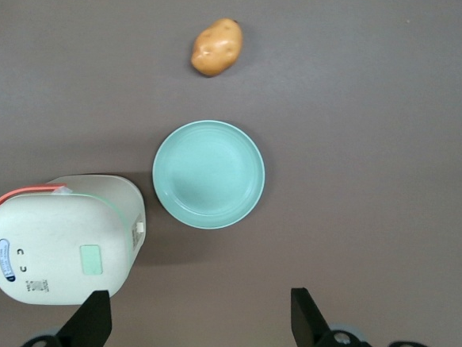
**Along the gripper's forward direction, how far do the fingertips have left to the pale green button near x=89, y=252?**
0.24 m.

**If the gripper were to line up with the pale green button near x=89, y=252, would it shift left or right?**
Left.

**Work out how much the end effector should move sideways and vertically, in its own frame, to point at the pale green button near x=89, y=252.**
Left: 0.17 m, down: 0.07 m.

